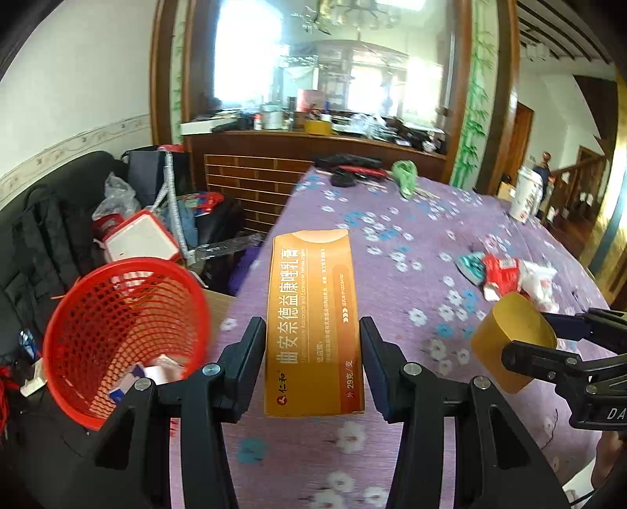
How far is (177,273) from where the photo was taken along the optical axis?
23.4 centimetres

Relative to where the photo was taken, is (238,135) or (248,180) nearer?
(238,135)

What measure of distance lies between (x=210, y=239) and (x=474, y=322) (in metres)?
0.88

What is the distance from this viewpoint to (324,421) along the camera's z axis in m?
0.16

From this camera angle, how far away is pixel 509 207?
0.65 meters

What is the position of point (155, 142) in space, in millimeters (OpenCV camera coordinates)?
(-875, -659, 1019)

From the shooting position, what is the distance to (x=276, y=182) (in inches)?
38.69

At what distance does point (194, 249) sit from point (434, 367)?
2.661ft

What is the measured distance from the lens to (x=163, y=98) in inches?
36.08

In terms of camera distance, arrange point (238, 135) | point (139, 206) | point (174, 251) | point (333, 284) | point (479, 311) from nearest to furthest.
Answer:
1. point (333, 284)
2. point (479, 311)
3. point (174, 251)
4. point (139, 206)
5. point (238, 135)

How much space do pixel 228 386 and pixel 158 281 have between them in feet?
0.78

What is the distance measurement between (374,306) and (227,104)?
1275mm

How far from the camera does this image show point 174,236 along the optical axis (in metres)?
0.75

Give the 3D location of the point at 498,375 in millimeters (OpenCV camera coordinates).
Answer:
(118, 73, 106)

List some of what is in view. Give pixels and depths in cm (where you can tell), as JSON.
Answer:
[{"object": "cluttered black sofa", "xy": [58, 235]}, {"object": "tin", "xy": [491, 347], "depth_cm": 11.3}, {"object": "purple flowered table", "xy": [392, 242], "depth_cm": 38.8}, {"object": "long orange medicine box", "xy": [311, 325], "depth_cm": 11.3}, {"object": "red mesh waste basket", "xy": [125, 340]}]

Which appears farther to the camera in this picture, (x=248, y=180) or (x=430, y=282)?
(x=248, y=180)

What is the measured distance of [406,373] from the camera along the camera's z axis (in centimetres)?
7.3

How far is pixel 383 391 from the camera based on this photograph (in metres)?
0.07
